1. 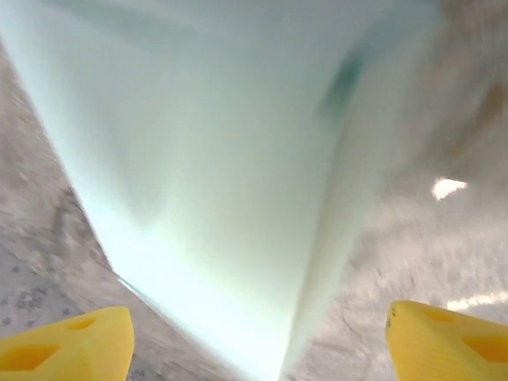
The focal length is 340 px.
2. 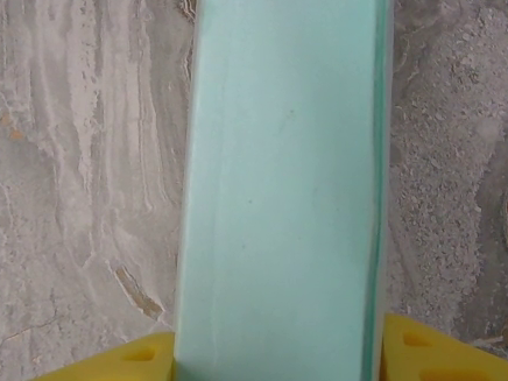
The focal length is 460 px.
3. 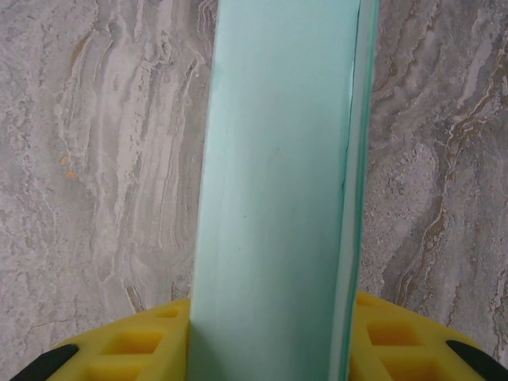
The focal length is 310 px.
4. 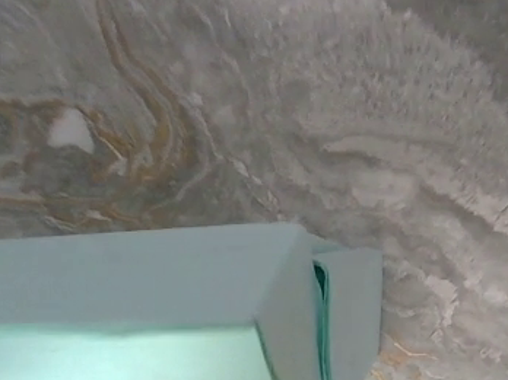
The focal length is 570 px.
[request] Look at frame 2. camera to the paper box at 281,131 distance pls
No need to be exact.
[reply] I'd estimate 0.08 m.
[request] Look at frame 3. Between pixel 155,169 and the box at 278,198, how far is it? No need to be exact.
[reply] Roughly 0.12 m in a straight line.
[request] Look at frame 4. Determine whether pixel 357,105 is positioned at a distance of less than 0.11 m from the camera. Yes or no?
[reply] No.
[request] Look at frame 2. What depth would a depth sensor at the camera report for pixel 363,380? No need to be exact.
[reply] Maybe 0.08 m.
